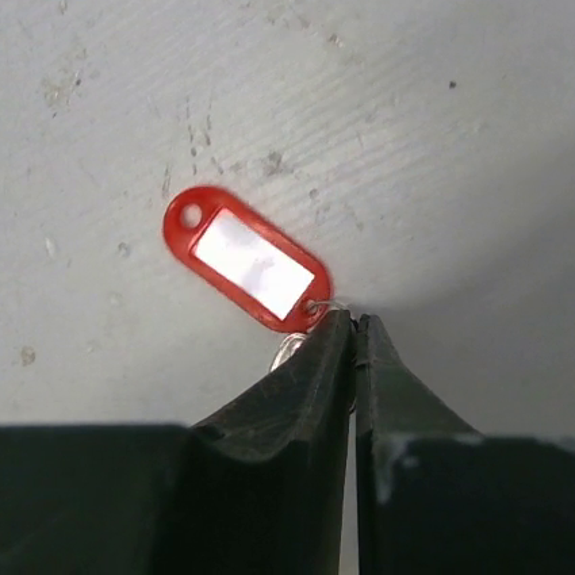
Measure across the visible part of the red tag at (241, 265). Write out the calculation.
Actual span ~ 2.3 cm
Endpoints: (222, 292), (274, 223)
Apparent span = sqrt((274 - 222)**2 + (292 - 223)**2) = 86 px
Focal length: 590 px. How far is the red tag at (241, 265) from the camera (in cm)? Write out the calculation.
Depth = focal length * actual span / apparent span = 590 * 2.3 / 86 = 15.8 cm
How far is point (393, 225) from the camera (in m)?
0.149
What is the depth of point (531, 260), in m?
0.146
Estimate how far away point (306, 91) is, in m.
0.148
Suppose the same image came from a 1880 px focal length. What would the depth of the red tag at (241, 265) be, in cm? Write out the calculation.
Depth = focal length * actual span / apparent span = 1880 * 2.3 / 86 = 50.3 cm
